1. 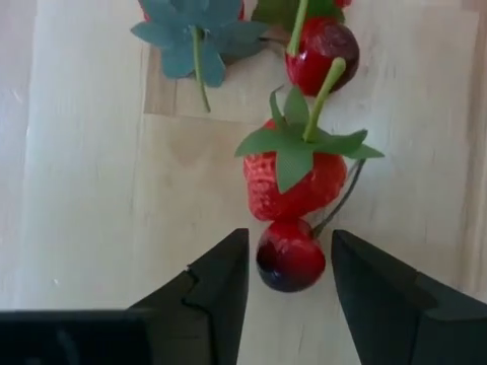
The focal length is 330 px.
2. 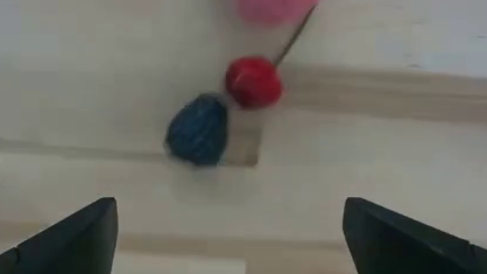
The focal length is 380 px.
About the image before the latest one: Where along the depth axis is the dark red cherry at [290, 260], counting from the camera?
3.8 inches

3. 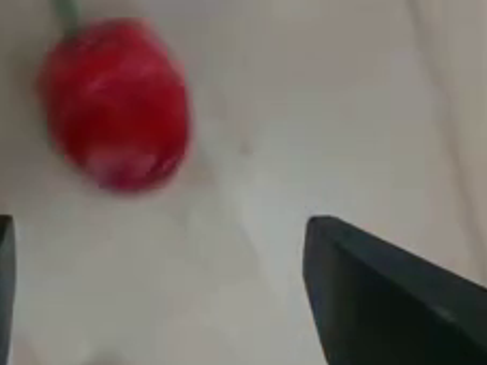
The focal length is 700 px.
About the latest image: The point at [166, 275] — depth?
4.9 inches

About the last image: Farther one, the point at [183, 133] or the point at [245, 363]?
the point at [245, 363]

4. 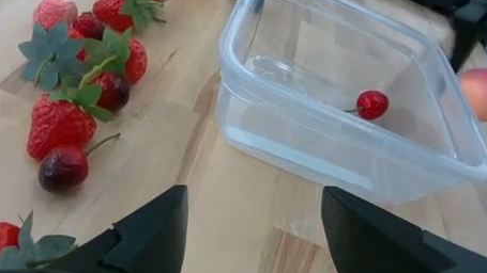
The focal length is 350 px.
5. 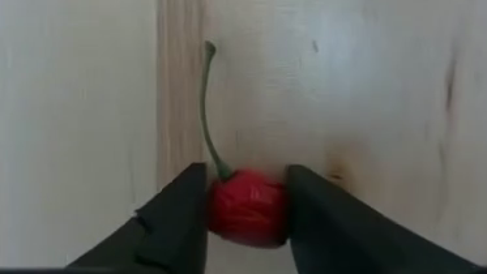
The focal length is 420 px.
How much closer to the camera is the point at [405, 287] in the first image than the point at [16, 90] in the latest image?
1.9 inches

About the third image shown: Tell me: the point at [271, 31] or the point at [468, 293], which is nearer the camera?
the point at [468, 293]

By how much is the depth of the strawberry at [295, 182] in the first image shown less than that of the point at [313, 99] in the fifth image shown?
1.0 inches

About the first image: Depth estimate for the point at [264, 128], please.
3.9 inches

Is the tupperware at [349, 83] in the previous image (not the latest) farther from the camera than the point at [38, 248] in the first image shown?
yes

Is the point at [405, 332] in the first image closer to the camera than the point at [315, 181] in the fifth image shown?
yes

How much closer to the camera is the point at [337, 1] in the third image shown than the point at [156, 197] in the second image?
1.5 inches

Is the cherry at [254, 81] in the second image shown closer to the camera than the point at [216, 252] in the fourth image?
yes

